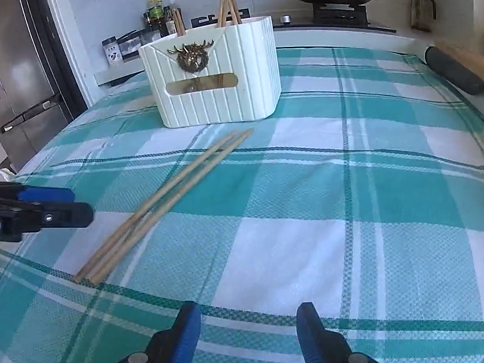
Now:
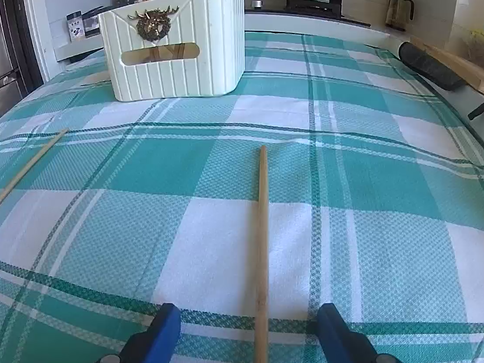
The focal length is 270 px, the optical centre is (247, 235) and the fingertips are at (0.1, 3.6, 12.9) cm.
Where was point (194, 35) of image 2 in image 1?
[231, 66]
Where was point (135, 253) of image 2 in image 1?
[197, 266]
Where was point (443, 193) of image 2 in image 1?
[466, 201]
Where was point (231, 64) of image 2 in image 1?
[268, 90]
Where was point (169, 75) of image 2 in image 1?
[212, 103]
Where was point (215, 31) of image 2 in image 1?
[250, 61]
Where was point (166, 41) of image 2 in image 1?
[206, 72]
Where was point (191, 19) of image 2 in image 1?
[226, 51]
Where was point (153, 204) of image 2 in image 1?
[210, 224]
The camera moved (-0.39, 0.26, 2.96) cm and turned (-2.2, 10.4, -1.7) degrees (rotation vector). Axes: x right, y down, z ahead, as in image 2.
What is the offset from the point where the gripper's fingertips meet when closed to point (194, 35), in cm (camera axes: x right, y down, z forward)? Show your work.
Match in image 1: (231, 66)
Lens distortion: too large to triangulate
Depth ≈ 21.3 cm
Right of the camera ≈ -5.3 cm
Down from the camera ≈ -20.2 cm
From the fingertips = (right, down, depth) - fingertips = (-5.3, -20.2, 21.3) - (0.1, 3.6, 12.9) = (-5.4, -23.8, 8.4) cm
Between the fingers? no
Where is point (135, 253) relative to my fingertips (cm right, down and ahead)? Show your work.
Match in image 1: (197, 266)
Lens distortion: small
With the camera's turn undone = (197, 266) rotated by (2.2, -10.4, 1.7) degrees = (143, 255)
Shift in x = 143 - 135 = 8 px, too small to triangulate
Depth ≈ 14.3 cm
Right of the camera ≈ -6.3 cm
Down from the camera ≈ 1.0 cm
From the fingertips = (right, down, depth) - fingertips = (-6.3, 1.0, 14.3) - (0.1, 3.6, 12.9) = (-6.4, -2.6, 1.4) cm
Between the fingers? no
